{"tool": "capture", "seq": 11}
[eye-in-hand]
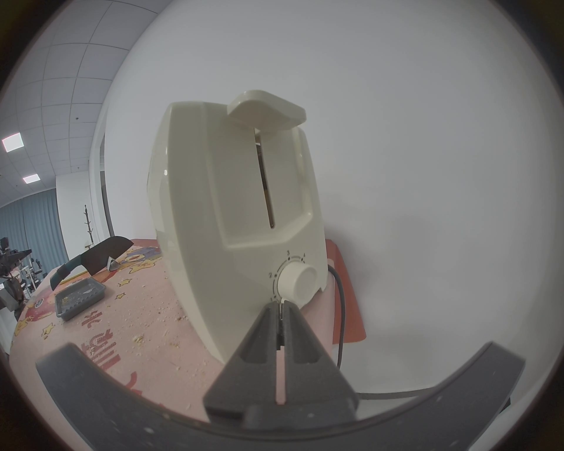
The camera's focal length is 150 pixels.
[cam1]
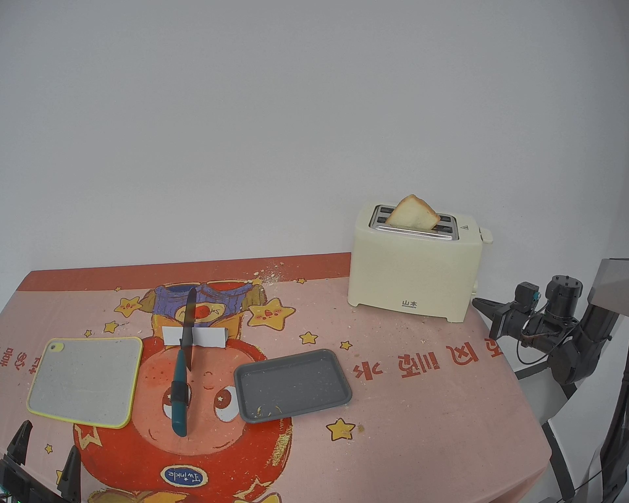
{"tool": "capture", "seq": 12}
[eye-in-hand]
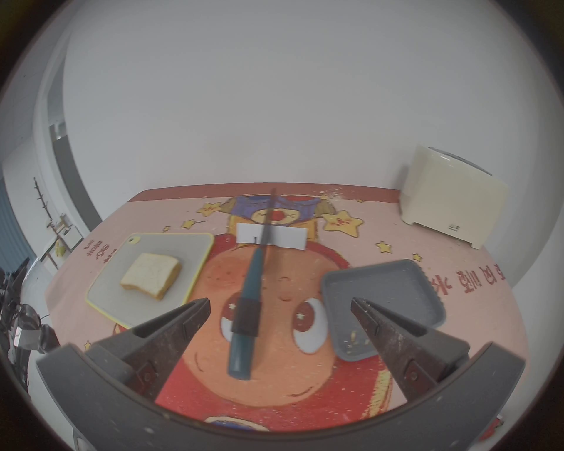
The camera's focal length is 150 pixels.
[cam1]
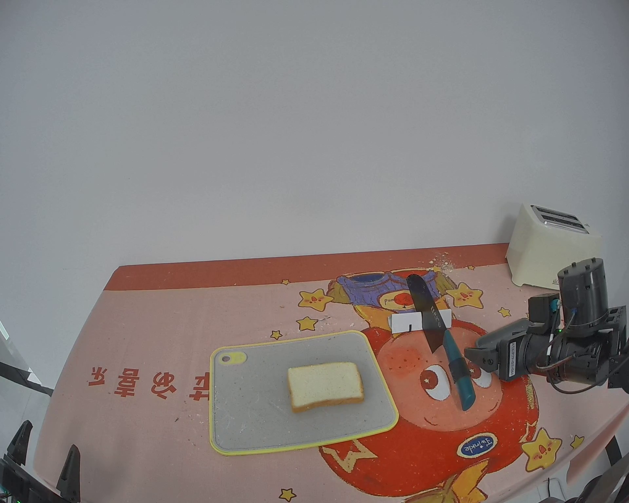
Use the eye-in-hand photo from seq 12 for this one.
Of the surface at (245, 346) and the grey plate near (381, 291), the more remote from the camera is the grey plate near (381, 291).
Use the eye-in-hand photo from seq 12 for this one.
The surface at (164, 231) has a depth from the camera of 294 mm.
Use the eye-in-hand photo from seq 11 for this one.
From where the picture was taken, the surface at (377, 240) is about 269 mm away.
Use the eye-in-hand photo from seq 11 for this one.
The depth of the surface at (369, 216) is 264 mm.
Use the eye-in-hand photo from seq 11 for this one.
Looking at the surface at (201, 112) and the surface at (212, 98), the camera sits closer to the surface at (201, 112).
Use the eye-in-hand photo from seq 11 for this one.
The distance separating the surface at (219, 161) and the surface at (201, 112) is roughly 29 mm.
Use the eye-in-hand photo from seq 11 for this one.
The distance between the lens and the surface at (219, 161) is 70 mm.
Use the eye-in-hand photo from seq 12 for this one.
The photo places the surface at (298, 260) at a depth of 226 mm.
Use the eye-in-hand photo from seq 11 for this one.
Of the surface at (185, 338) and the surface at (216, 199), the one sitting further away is the surface at (185, 338).
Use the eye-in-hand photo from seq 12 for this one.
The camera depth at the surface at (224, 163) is 444 mm.
